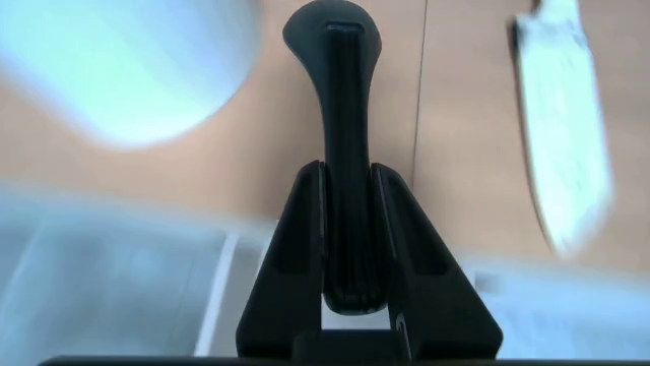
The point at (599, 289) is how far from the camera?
Roughly 223 millimeters.

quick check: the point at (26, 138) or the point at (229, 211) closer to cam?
The point at (229, 211).

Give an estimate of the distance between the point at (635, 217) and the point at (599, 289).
Roughly 57 millimeters.

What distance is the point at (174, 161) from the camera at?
Roughly 268 millimeters.

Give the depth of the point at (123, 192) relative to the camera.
Roughly 263 millimeters.

